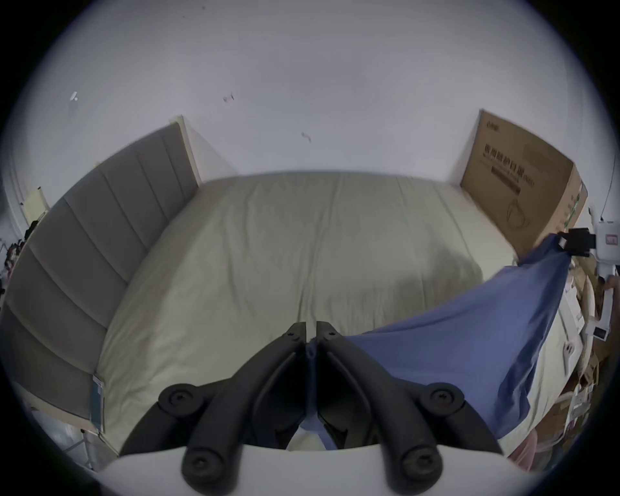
Prompt: What is the true 3D distance from point (269, 171) to point (422, 232)? Use inches.
Response: 28.7

Prompt: what is distance of point (246, 319) to the camera
Use inches.
Response: 13.8

Prompt: Is point (269, 171) nearer the camera than point (338, 106) is?
Response: no

Prompt: Given point (278, 149) and point (422, 232), return the one closer to the camera.
Response: point (422, 232)

Prompt: How far away from the viewer does point (368, 266) sit? Use inches.
Response: 17.3

